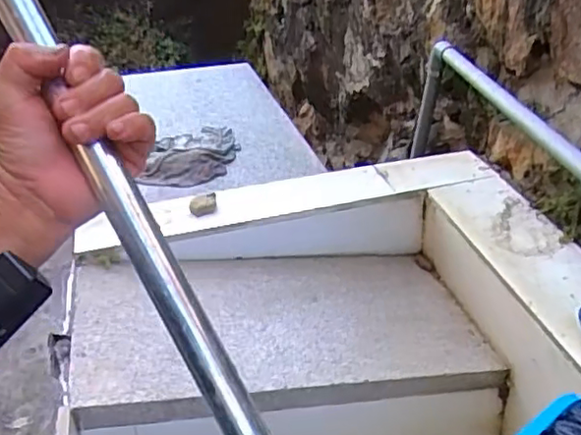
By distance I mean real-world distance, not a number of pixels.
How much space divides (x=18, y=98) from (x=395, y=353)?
53.8 cm

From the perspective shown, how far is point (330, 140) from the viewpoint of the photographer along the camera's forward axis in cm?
192.0

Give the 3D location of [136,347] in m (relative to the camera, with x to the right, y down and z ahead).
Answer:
(-0.173, 0.146, 0.712)

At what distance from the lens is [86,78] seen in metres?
0.386

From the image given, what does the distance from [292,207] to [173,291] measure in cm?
53.9

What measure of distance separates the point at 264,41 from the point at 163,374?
2.056 metres

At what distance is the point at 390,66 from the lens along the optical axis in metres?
1.344

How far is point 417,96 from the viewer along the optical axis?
1.282m

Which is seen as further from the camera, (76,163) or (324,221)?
(324,221)

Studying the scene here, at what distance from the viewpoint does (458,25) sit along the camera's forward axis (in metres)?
1.050

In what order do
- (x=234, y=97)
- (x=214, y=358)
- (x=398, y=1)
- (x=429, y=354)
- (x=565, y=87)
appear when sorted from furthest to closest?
(x=234, y=97) → (x=398, y=1) → (x=565, y=87) → (x=429, y=354) → (x=214, y=358)

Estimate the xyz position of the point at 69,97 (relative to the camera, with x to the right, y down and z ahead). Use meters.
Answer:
(-0.131, -0.071, 0.376)

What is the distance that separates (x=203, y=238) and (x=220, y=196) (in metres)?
0.078

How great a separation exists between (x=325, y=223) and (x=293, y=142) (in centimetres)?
48.6

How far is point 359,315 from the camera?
0.816m

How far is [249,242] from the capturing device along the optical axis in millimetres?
886

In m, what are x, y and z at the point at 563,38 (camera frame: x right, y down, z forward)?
(0.346, -0.226, 0.778)

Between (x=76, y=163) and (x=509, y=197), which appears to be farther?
(x=509, y=197)

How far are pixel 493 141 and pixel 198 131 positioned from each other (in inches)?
25.50

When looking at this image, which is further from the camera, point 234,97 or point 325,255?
point 234,97

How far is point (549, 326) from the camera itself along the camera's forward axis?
0.662 metres

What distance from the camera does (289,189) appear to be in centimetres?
94.3

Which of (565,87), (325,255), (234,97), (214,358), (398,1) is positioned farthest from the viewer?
(234,97)
